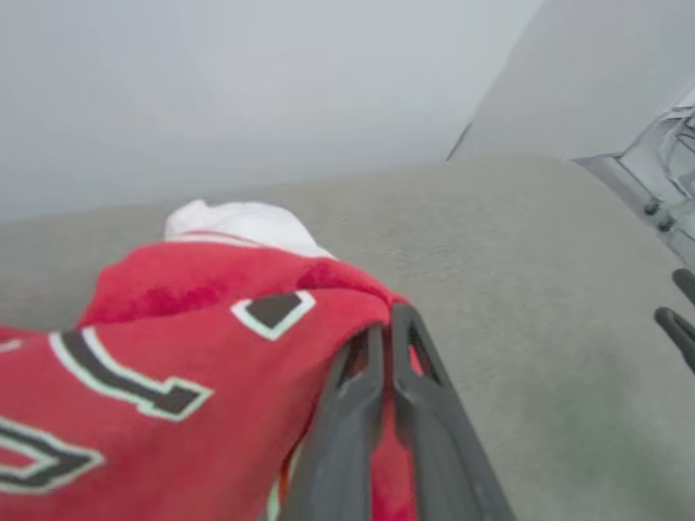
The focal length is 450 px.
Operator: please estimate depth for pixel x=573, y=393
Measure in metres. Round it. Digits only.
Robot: 0.35
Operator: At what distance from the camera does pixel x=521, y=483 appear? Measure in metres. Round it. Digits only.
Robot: 0.30
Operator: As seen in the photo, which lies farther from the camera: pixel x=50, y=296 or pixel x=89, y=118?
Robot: pixel x=89, y=118
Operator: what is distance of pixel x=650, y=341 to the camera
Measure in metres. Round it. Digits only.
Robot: 0.42
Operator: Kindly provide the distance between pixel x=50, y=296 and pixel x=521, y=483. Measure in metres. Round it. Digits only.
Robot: 0.32
